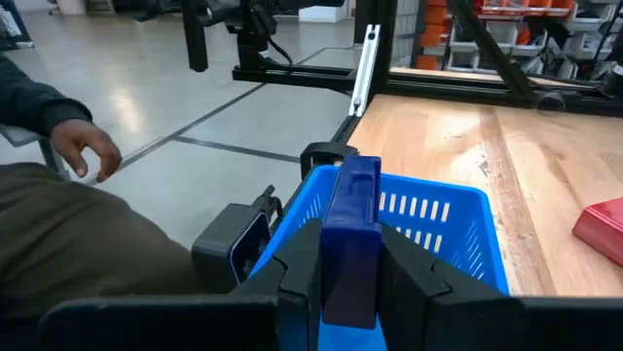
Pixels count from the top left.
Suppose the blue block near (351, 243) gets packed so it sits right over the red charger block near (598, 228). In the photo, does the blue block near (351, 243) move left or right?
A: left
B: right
B: right

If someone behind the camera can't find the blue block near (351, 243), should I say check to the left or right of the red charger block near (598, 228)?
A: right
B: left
B: left

